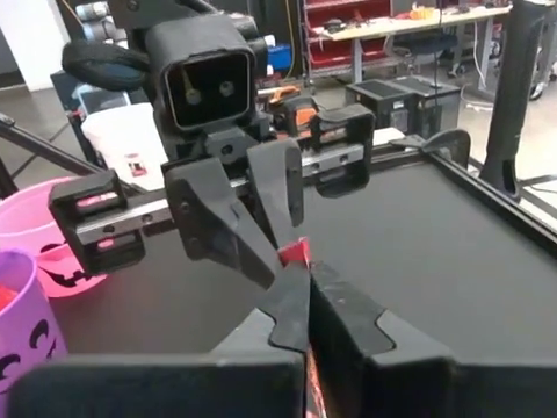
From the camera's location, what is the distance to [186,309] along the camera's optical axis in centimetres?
44.8

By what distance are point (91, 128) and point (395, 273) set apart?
2.022 metres

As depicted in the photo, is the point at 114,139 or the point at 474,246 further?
the point at 114,139

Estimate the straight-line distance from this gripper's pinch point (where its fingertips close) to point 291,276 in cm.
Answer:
1.9

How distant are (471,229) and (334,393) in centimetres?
49.5

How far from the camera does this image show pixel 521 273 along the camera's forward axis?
0.425 metres

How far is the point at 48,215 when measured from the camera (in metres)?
0.537

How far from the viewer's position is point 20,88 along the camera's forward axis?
5.220 metres

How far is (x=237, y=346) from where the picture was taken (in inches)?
2.38

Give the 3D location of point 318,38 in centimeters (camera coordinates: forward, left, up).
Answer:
(355.6, -37.7, 160.5)

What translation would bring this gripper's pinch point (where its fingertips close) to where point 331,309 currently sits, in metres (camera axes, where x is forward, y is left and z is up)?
(-0.034, 0.000, -0.001)

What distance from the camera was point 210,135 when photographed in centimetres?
21.3

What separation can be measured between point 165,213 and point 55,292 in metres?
0.382

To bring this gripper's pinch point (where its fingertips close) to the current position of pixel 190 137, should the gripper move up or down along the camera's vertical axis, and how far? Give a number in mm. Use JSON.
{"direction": "up", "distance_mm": 59}

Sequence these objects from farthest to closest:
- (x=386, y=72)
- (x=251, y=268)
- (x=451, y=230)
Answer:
1. (x=386, y=72)
2. (x=451, y=230)
3. (x=251, y=268)

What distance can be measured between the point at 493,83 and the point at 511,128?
2030 millimetres

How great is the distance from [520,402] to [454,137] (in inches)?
28.54

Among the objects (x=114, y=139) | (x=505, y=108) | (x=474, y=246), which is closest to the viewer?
(x=474, y=246)

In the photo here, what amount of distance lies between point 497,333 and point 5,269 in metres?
0.510

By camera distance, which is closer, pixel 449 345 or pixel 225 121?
pixel 225 121

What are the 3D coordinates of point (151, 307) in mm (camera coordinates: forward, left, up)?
(458, 155, -120)

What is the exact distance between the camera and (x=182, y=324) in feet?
1.400

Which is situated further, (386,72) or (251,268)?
(386,72)

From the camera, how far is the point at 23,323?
13.21 inches

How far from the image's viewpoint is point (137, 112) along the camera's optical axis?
6.968 feet

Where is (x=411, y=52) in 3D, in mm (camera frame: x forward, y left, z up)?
(3409, -1203, 1414)

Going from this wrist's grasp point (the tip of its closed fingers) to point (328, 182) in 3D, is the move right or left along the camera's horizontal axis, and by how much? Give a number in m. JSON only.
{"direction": "right", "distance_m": 0.024}
